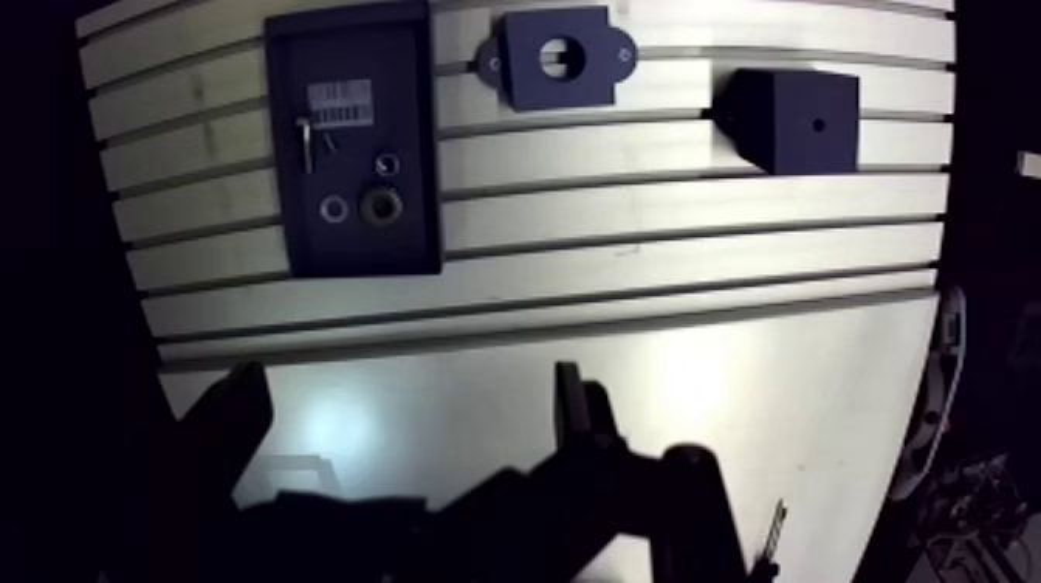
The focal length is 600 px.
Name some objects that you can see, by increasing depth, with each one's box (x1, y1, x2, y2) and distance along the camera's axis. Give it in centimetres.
- dark blue box: [265, 0, 443, 278]; 41.9 cm
- metal bolt: [375, 154, 401, 177]; 44.0 cm
- metal nut: [361, 186, 404, 226]; 45.6 cm
- metal bolt: [319, 195, 350, 225]; 45.8 cm

